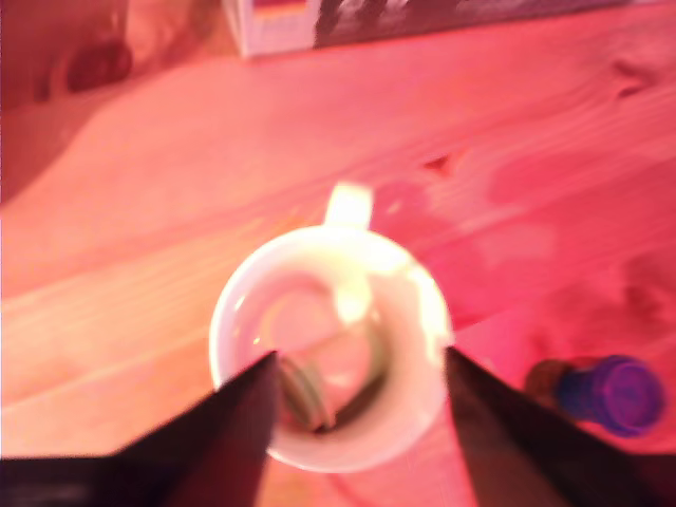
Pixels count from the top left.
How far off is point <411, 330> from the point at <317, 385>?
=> 4.2 centimeters
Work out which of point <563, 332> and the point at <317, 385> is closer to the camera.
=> the point at <317, 385>
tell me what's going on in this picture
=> a white cup sits on a wooden table with a pale object inside it, and the dark gripper fingers are reaching in from the bottom of the view. a small object with a blue-purple end lies off to the right, and part of a box shows at the top. the picture is blurry and has a strong pinkish-red tint.
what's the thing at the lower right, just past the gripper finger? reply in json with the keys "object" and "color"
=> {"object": "small cylindrical item with a round end", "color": "blue-purple and brown"}
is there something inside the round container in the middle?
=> yes, a pale, rounded object is lying inside it.
